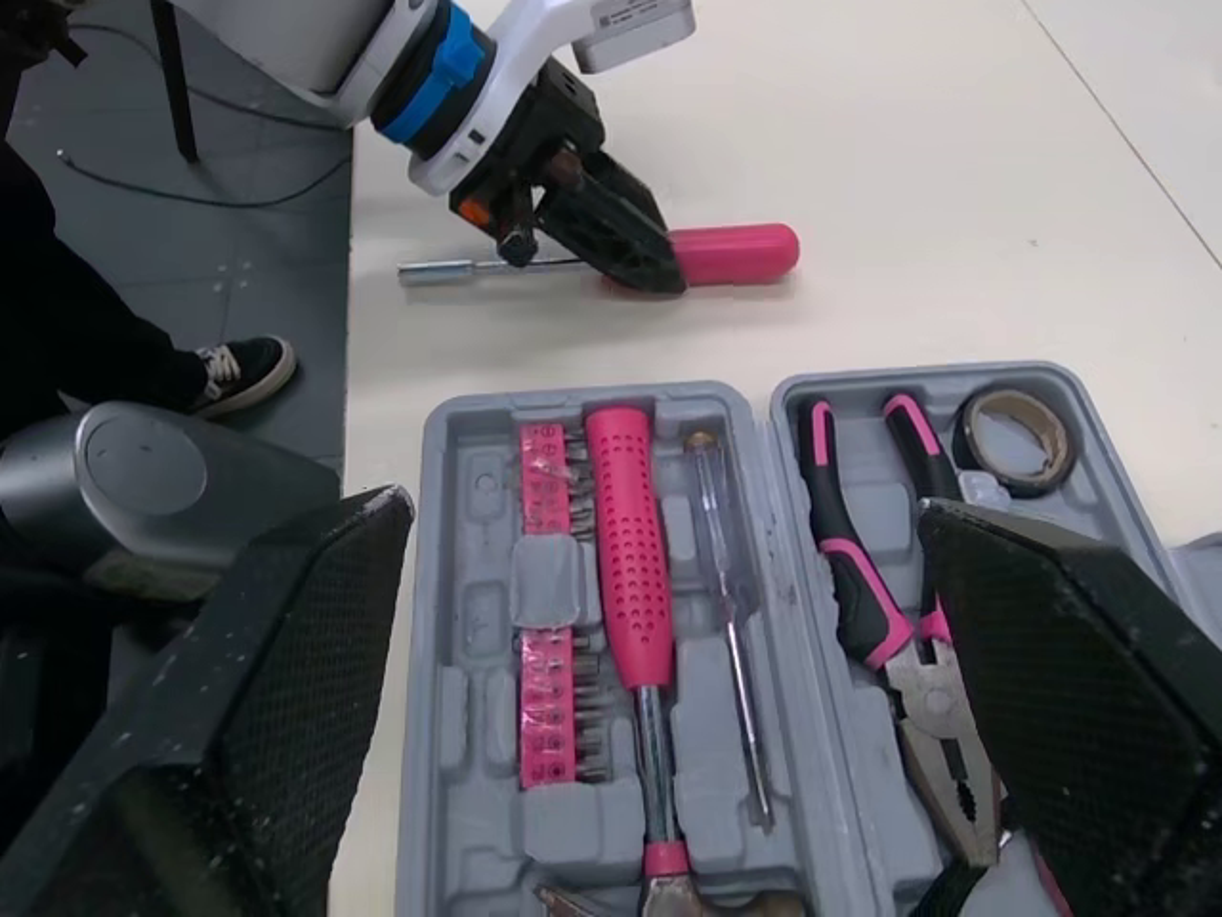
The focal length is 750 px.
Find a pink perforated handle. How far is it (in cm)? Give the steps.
Pixel: (634, 577)
Edges: (599, 551), (661, 545)
Size in the image = sqrt((661 - 599)^2 + (551 - 545)^2) = 62 px
Physical size: about 2.1 cm
Depth = focal length * physical size / size in the image = 750 * 2.1 / 62 = 25.4 cm
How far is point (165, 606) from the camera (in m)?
0.375
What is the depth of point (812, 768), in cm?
21.5
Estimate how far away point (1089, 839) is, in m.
0.069
